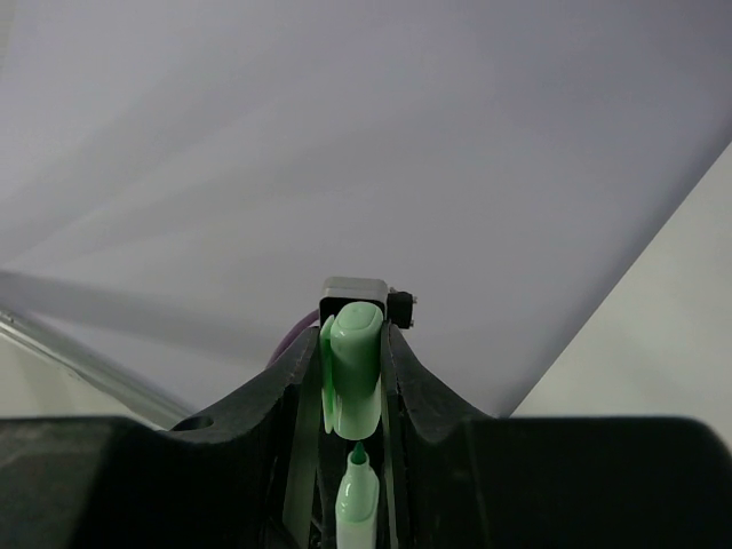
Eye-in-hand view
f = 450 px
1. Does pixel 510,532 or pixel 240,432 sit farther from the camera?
pixel 240,432
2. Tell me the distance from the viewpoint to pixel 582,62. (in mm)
547
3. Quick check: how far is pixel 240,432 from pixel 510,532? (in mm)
46
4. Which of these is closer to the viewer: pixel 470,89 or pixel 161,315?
pixel 470,89
